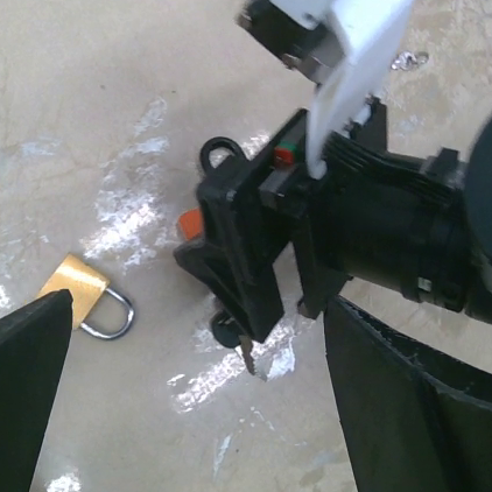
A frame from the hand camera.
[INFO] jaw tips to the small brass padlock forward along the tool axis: 7.8 cm
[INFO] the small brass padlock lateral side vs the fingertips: left
